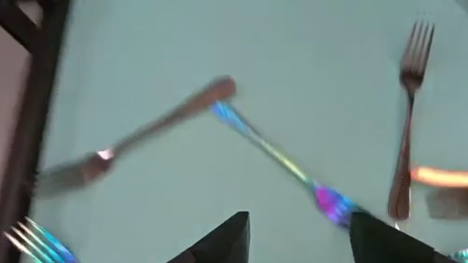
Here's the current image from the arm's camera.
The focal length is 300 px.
Would pushing the shiny blue-teal fork @ [31, 238] to the right, as seen from the camera, move it toward the dark fork @ [414, 61]?
Yes.
Which direction, right or left, in the image should the shiny blue-teal fork @ [31, 238] be carried to place it onto the dark fork @ [414, 61]?
Right.
Sliding a ruler held flat across the picture from its top edge downward, which of the shiny blue-teal fork @ [31, 238] or the dark fork @ [414, 61] does the ruler reach first?
The dark fork.
